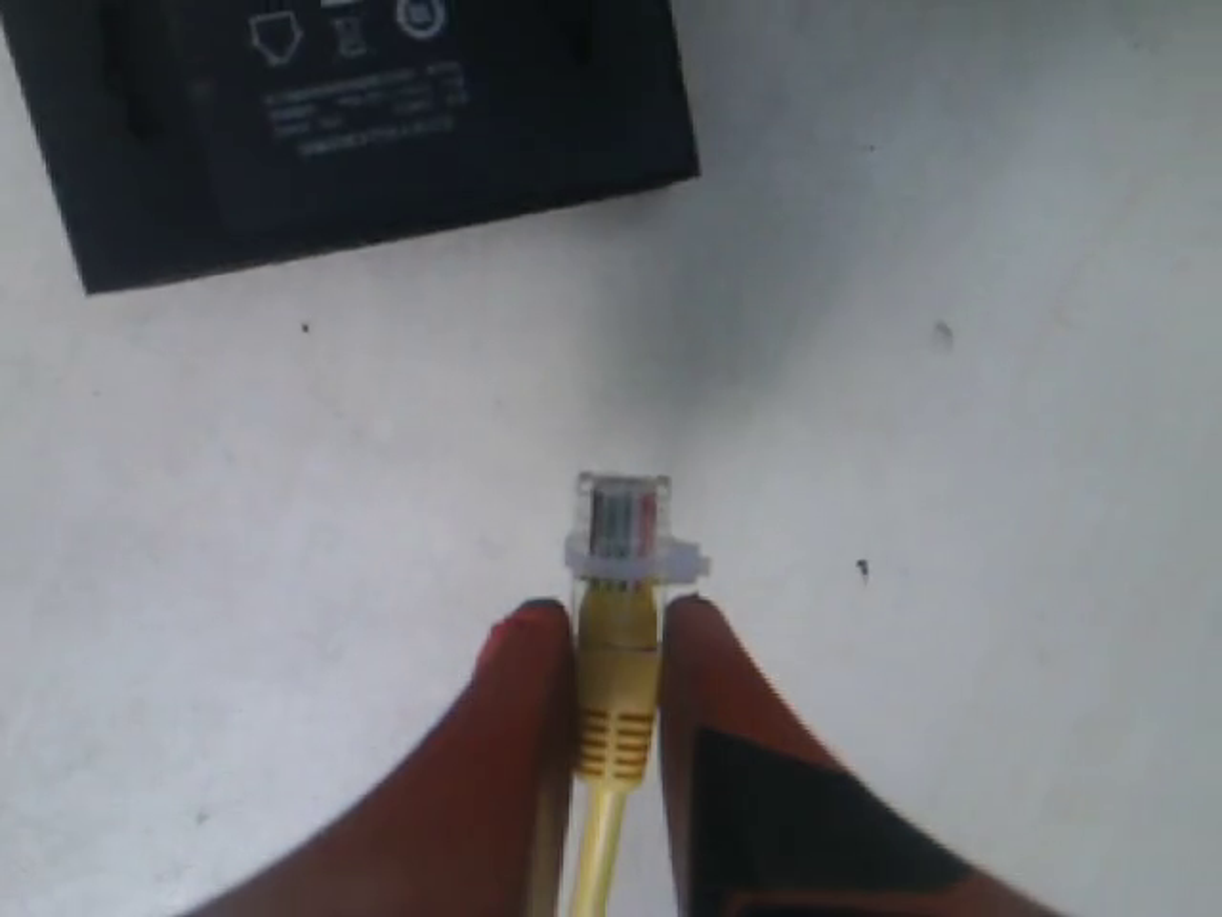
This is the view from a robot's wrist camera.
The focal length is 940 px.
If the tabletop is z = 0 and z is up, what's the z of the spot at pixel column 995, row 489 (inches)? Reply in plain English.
Relative to the tabletop, the height of the spot at pixel column 995, row 489 is 0.0 in.
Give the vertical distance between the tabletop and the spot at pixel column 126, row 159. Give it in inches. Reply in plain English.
The spot at pixel column 126, row 159 is 0.9 in above the tabletop.
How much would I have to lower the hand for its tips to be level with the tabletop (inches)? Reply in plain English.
To bring its tips level with the tabletop, the hand must descend 1.6 in.
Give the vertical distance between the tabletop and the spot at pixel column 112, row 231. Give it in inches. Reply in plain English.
Relative to the tabletop, the height of the spot at pixel column 112, row 231 is 0.9 in.
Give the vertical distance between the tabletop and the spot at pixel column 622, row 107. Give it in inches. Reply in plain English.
Measured up from the tabletop, the spot at pixel column 622, row 107 is at 1.0 in.
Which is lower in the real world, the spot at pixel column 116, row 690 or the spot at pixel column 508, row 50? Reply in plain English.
The one that's lower is the spot at pixel column 116, row 690.
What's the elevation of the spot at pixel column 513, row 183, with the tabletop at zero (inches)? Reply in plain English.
Relative to the tabletop, the height of the spot at pixel column 513, row 183 is 1.0 in.
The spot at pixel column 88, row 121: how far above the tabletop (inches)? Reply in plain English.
Relative to the tabletop, the height of the spot at pixel column 88, row 121 is 0.9 in.
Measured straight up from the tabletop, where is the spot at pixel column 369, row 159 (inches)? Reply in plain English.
The spot at pixel column 369, row 159 is 1.0 in above the tabletop.
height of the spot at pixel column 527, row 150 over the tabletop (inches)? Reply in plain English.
Relative to the tabletop, the height of the spot at pixel column 527, row 150 is 1.0 in.
